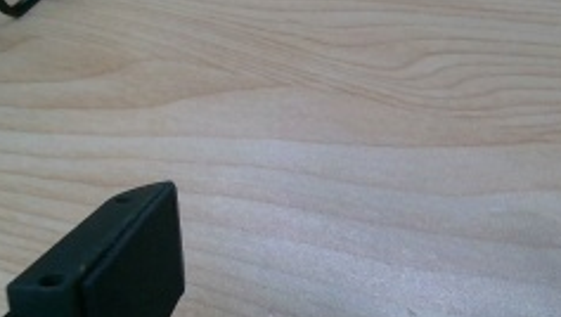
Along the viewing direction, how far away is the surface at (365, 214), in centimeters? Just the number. 13.6
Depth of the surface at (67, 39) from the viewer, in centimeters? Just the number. 21.2
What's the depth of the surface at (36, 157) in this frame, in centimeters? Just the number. 17.5
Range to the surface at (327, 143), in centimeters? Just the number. 15.3
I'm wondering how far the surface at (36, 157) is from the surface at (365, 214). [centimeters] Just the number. 10.9
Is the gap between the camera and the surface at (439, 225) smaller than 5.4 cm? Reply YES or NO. NO.
